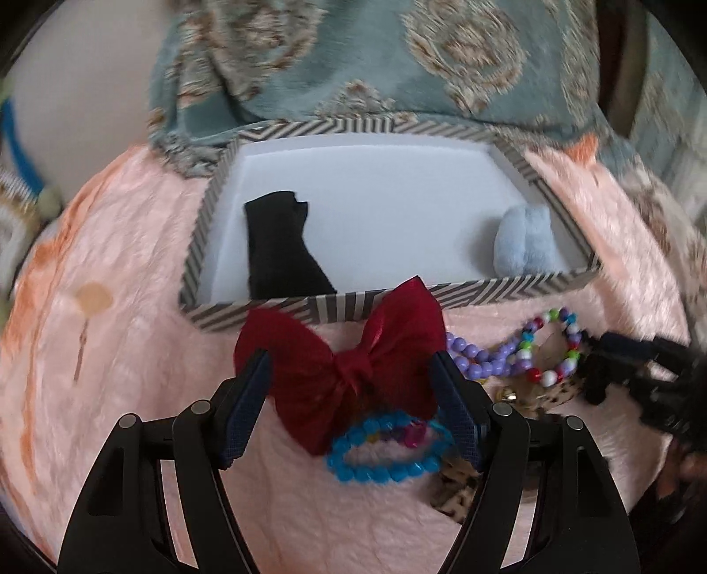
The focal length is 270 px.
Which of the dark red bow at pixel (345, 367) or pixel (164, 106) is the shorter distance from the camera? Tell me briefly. The dark red bow at pixel (345, 367), by the look of it.
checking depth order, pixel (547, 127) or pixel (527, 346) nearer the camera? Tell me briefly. Going with pixel (527, 346).
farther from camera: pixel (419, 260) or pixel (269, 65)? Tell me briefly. I think pixel (269, 65).
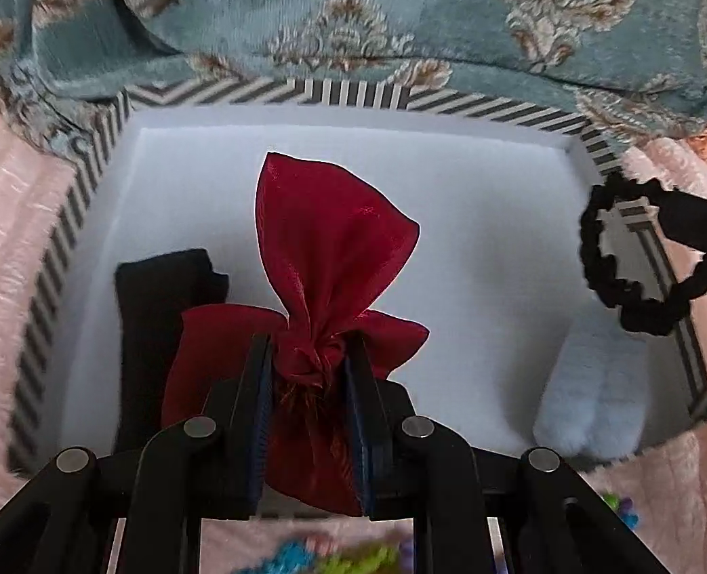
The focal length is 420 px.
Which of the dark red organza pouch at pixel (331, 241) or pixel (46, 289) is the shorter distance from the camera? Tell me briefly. The dark red organza pouch at pixel (331, 241), by the look of it.
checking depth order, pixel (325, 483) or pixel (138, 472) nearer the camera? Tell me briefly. Going with pixel (138, 472).
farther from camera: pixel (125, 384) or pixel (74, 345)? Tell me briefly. I think pixel (74, 345).
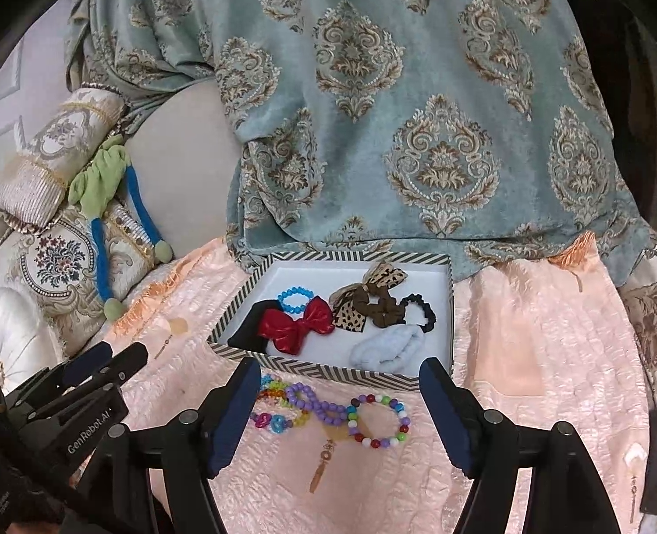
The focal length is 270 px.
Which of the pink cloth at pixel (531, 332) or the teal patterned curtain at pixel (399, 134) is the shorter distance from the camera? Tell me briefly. The pink cloth, by the look of it.
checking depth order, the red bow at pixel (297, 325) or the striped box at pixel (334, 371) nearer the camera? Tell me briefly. Going with the striped box.
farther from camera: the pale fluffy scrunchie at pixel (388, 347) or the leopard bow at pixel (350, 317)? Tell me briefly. I think the leopard bow.
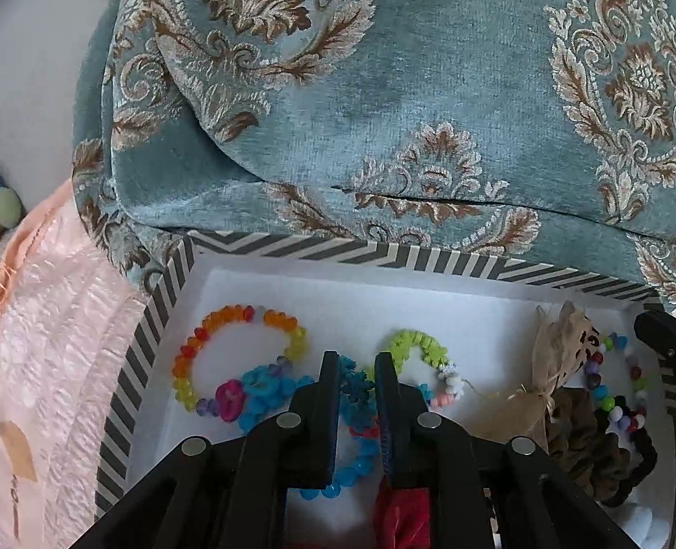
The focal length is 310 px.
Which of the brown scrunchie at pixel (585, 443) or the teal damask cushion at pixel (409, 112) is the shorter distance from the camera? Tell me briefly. The brown scrunchie, by the look of it.
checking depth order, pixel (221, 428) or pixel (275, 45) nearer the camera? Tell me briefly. Going with pixel (221, 428).
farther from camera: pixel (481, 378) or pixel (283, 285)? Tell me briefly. I think pixel (283, 285).
